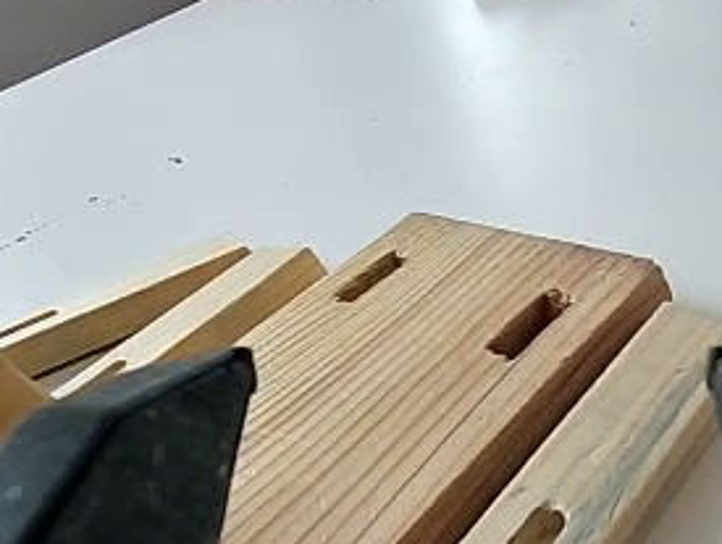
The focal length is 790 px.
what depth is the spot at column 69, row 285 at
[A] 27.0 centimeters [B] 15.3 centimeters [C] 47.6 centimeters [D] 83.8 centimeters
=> C
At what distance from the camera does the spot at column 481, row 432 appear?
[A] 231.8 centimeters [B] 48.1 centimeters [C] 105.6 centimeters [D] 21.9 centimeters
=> D
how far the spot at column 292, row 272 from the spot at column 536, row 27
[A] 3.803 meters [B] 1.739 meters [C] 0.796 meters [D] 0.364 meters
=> D
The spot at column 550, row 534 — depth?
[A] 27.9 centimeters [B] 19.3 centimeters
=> B
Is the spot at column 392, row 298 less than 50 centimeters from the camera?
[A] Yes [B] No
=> A
